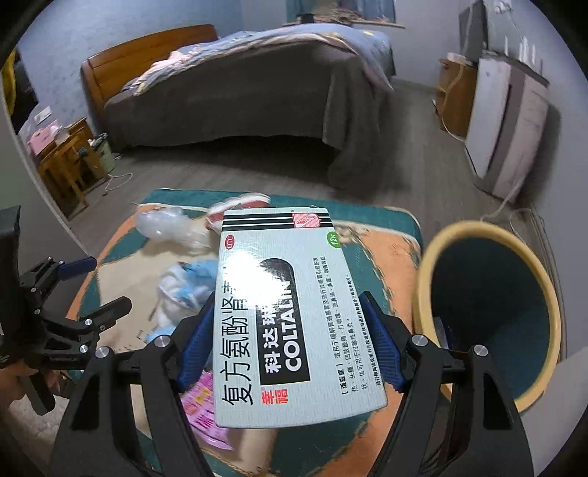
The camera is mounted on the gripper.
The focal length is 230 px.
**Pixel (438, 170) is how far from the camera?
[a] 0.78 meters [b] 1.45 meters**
[a]

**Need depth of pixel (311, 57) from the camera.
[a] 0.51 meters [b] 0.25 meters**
[a]

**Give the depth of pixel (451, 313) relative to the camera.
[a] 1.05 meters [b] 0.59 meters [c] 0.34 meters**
[c]

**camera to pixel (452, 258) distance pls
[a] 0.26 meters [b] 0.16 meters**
[a]

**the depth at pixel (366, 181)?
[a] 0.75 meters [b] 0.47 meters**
[a]

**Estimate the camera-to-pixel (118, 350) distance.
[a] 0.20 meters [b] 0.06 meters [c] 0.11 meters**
[a]

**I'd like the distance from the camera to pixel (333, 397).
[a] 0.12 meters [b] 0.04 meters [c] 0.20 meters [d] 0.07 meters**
[d]

